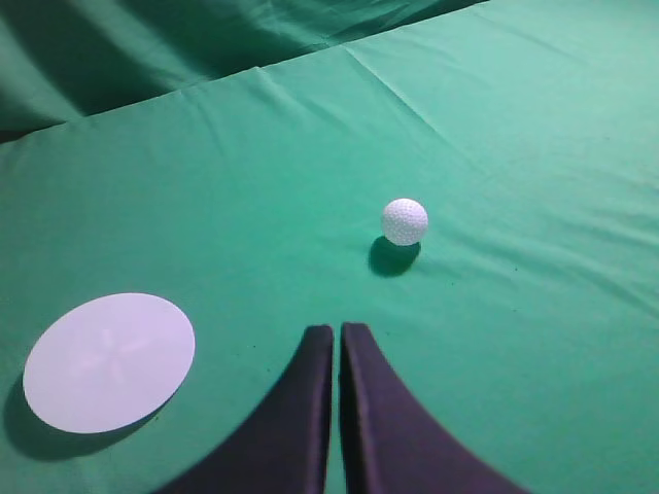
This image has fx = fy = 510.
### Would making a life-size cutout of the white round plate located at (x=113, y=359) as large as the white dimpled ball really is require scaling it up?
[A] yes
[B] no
[B]

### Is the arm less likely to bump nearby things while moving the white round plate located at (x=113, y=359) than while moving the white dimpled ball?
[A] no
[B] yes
[A]

